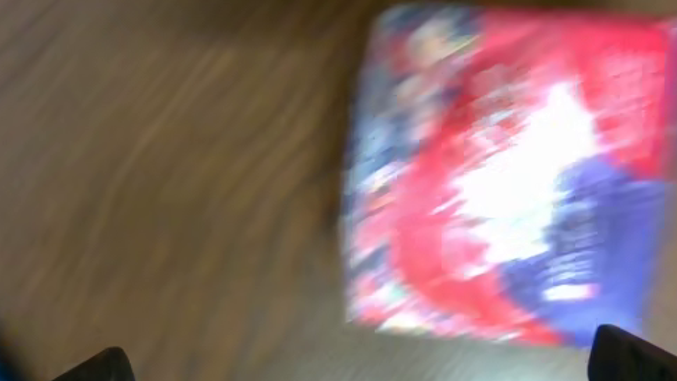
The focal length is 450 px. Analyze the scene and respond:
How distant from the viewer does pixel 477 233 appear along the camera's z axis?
0.567 ft

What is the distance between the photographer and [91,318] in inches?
10.04

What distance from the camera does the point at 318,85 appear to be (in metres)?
0.235

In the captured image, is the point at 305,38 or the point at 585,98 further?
the point at 305,38

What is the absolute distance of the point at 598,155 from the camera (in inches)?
6.59

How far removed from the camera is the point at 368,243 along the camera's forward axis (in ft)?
0.599

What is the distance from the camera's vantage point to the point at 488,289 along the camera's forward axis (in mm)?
176

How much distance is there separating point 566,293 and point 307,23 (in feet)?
0.572

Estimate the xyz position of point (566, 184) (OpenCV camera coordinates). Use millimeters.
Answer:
(86, -2, 168)

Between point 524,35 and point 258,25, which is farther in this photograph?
point 258,25

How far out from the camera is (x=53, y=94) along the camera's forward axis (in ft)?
0.817

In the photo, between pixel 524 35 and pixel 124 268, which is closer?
pixel 524 35

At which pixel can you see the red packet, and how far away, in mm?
(511, 170), 169 mm

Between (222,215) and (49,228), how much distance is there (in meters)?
0.100

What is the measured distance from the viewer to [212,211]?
0.801ft

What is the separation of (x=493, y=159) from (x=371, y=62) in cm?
6.0

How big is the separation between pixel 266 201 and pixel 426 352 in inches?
4.63

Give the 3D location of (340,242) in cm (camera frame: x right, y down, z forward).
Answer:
(0.1, 2.7, 23.9)
